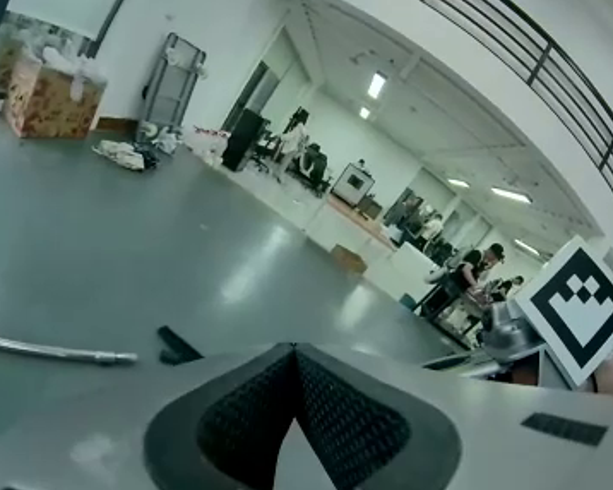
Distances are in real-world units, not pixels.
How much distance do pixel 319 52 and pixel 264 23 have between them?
2261mm

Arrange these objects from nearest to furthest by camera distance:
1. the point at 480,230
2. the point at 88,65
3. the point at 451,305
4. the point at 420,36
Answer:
the point at 88,65 → the point at 420,36 → the point at 451,305 → the point at 480,230

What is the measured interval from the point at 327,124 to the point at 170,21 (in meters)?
5.645

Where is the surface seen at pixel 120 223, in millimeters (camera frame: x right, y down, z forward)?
(-1009, -99, 1222)

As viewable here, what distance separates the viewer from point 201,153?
2.914m

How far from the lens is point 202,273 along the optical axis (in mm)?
1373

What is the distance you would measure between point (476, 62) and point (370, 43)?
1754 millimetres

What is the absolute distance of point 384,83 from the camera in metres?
3.450

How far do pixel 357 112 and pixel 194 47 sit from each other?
5467 mm

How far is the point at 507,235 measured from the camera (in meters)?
6.884

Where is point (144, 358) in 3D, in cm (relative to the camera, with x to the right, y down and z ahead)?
(-56.5, 41.8, 80.3)

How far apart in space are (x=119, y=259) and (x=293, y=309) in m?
1.031

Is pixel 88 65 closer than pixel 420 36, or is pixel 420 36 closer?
pixel 88 65

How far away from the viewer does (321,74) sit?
592.5 centimetres

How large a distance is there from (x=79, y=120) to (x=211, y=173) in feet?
4.720

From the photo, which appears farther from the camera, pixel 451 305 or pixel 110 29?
pixel 451 305

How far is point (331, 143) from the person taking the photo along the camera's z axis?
274.11 inches

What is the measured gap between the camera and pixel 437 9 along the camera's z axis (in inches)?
80.27

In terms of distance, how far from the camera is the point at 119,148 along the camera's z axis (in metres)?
1.620

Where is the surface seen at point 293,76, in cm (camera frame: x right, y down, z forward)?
(-28.3, -414.7, 562.0)

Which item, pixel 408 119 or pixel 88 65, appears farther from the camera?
pixel 408 119

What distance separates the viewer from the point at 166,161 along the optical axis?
2210 mm

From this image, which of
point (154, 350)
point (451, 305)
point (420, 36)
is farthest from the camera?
point (451, 305)
